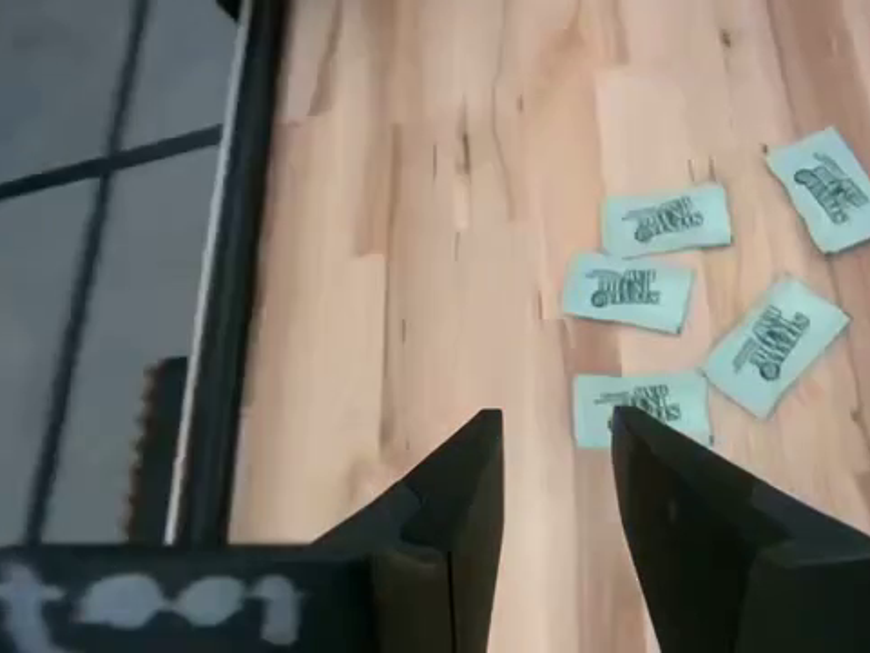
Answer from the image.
**In the frame, is the green-and-white packet at [841, 205] right or left of the jaws?**
Right

**Does 17 inches of forward motion overshoot the green-and-white packet at [841, 205], in terms of where the gripper's fingertips end up? (yes/no)**
Yes

**Up or down: which image direction moves the gripper toward the green-and-white packet at [841, 205]?**
Up

